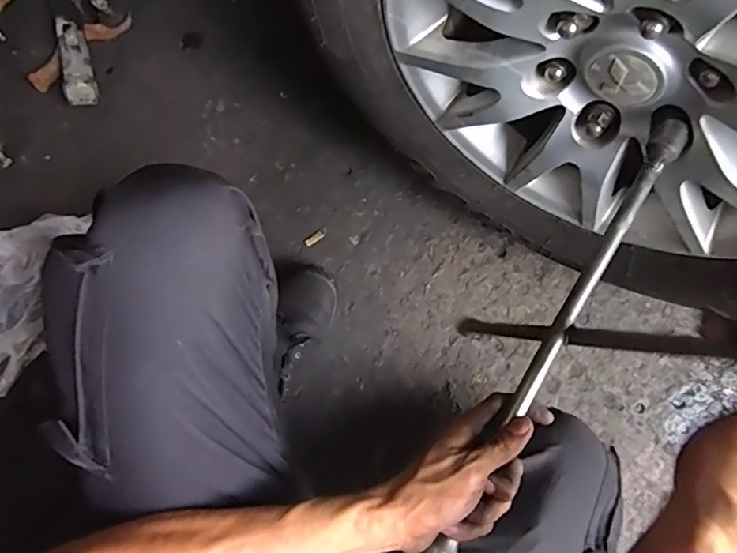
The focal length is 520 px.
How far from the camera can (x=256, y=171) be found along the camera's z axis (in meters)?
0.884

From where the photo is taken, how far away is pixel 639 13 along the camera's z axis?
1.331 ft

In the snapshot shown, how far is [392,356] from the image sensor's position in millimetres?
829

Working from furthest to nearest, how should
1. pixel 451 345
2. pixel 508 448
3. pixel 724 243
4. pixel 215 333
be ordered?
pixel 451 345, pixel 724 243, pixel 508 448, pixel 215 333

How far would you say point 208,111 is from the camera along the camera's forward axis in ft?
2.968

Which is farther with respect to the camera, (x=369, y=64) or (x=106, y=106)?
(x=106, y=106)

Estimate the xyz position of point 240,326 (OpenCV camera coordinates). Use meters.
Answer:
(-0.092, 0.036, 0.377)

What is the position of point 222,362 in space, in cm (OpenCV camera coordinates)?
(-10.5, 6.2, 37.6)

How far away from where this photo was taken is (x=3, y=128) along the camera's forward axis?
0.843 metres

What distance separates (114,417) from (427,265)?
1.882 ft

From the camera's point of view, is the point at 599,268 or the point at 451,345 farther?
the point at 451,345

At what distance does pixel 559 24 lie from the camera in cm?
45.0

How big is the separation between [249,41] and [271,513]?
80.2 centimetres

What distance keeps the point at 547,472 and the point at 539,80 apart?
41.7 cm

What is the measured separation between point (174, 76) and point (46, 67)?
203 mm

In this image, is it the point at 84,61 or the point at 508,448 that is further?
the point at 84,61

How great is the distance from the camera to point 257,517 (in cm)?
39.7

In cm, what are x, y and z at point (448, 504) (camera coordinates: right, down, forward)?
(5.8, 16.6, 38.2)

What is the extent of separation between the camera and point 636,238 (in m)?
0.614

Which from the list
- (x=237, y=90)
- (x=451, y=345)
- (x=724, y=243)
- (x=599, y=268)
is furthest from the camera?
(x=237, y=90)

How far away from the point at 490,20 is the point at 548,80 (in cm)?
10.6

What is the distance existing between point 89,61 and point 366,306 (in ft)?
2.026

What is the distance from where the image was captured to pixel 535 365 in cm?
44.3
